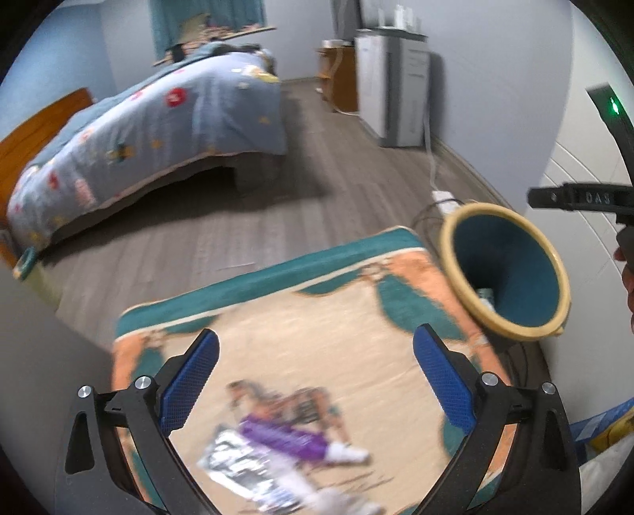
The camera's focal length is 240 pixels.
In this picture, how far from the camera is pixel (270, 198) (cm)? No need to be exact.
86 centimetres.

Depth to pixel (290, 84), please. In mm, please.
2489 millimetres.

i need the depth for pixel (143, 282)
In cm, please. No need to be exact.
66 centimetres.

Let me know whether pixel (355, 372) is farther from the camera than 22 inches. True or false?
False.

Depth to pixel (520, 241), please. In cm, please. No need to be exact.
35 centimetres.

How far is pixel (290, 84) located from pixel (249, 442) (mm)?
3357 millimetres.

